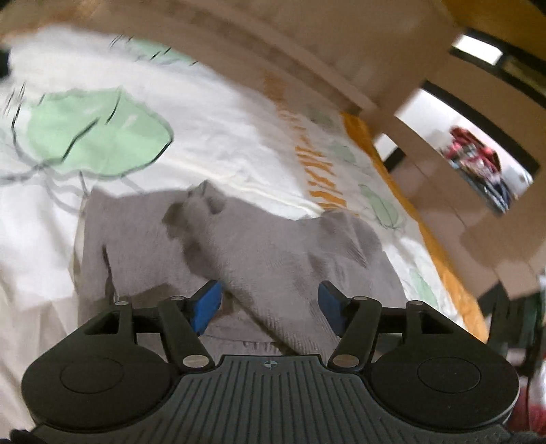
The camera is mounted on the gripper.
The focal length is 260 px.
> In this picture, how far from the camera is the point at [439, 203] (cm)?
78.9 centimeters
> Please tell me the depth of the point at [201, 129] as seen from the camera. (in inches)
14.8 inches
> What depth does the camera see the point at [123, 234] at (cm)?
16.5 centimeters
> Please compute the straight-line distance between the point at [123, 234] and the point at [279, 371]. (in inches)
6.2 inches
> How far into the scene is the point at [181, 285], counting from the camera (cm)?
16.8 centimeters
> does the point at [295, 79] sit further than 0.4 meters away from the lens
Yep
